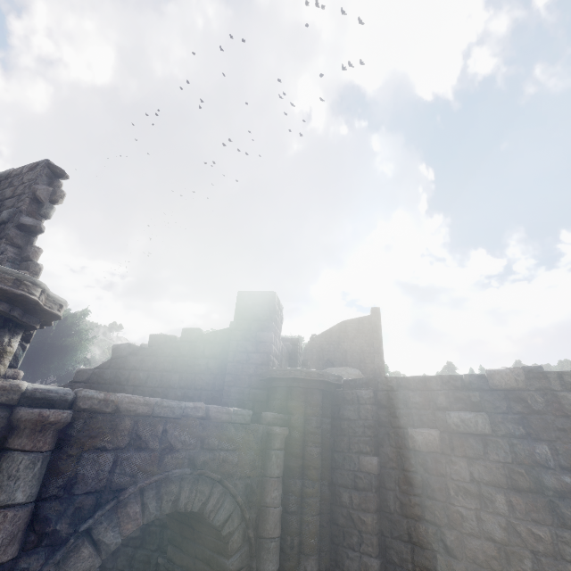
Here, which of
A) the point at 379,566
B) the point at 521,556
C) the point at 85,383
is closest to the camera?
the point at 521,556

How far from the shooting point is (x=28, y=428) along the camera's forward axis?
334cm

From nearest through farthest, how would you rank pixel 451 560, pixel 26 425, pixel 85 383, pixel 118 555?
pixel 26 425
pixel 451 560
pixel 118 555
pixel 85 383

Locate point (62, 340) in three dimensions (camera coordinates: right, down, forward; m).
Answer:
(-25.22, 6.22, 32.34)

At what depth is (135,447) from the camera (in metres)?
4.34

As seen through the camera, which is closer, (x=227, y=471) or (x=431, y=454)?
(x=227, y=471)

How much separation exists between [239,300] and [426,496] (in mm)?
6782

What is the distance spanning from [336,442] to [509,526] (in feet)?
11.3

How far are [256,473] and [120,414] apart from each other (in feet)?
10.6

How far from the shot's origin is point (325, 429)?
7.20m

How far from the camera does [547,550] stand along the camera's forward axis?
14.7 feet

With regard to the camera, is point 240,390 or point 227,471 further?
point 240,390

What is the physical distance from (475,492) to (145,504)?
5.79m

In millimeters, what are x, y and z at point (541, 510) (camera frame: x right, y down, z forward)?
(4246, 3742, 4742)

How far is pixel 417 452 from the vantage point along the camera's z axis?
20.3 feet

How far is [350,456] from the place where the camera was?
22.5ft

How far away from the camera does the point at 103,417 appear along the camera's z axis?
4.11m

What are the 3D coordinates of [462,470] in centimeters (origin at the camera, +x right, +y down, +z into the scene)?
(346, 362, 558)

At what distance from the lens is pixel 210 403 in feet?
27.5

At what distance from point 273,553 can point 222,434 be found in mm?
2505

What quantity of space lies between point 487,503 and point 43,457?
7.06 metres

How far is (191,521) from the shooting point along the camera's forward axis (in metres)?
5.60

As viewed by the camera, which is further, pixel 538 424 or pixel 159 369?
pixel 159 369
